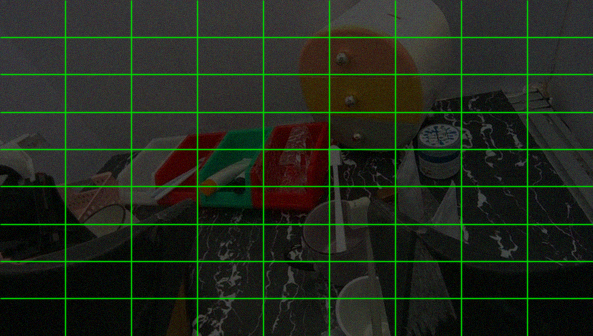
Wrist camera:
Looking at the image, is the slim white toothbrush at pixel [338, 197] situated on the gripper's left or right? right
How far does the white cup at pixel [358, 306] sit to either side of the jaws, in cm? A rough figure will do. right: 7
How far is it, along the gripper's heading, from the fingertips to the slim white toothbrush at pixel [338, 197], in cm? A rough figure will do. 15
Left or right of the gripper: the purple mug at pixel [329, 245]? right
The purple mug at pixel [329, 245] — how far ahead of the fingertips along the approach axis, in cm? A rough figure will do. 11
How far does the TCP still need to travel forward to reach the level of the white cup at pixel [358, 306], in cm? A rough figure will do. 1
